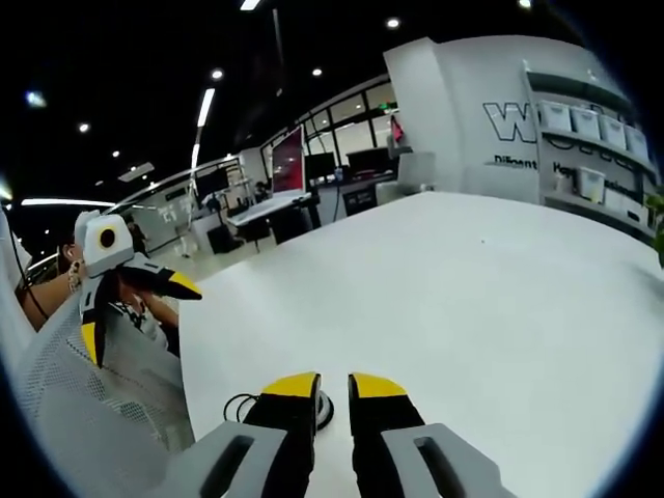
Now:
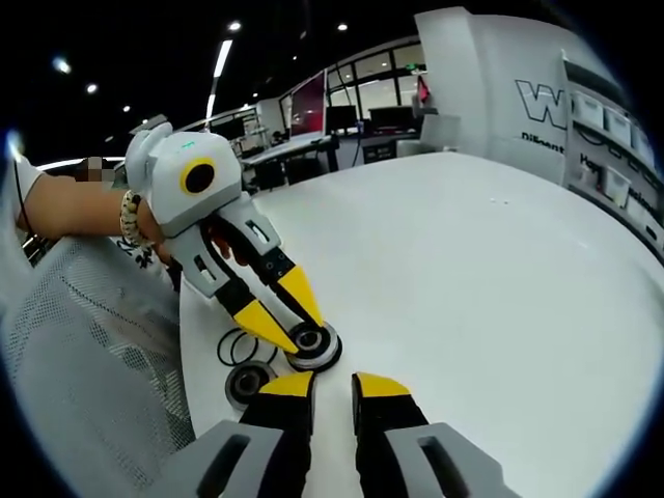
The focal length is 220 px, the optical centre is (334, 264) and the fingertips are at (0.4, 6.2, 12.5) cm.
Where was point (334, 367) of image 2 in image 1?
[328, 425]
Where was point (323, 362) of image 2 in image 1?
[318, 422]
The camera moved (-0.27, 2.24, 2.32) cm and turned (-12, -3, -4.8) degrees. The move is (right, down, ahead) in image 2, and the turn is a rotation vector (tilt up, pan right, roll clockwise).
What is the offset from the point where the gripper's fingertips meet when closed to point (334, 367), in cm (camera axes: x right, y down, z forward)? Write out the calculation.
Same point in image 1: (328, 425)
Lens distortion: too large to triangulate
Estimated depth ≈ 15.3 cm
Right of the camera ≈ 0.0 cm
Down from the camera ≈ 7.8 cm
Offset = (right, down, depth) - fingertips = (0.0, 7.8, 15.3) - (0.4, 6.2, 12.5) = (-0.4, 1.6, 2.8) cm
Would closing now pinch that exact spot? no
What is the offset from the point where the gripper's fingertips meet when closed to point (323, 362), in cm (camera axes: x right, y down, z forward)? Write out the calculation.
Same point in image 1: (318, 422)
Lens distortion: too large to triangulate
Estimated depth ≈ 14.1 cm
Right of the camera ≈ -0.8 cm
Down from the camera ≈ 6.8 cm
Offset = (right, down, depth) - fingertips = (-0.8, 6.8, 14.1) - (0.4, 6.2, 12.5) = (-1.2, 0.6, 1.6) cm
Would closing now pinch that exact spot? no
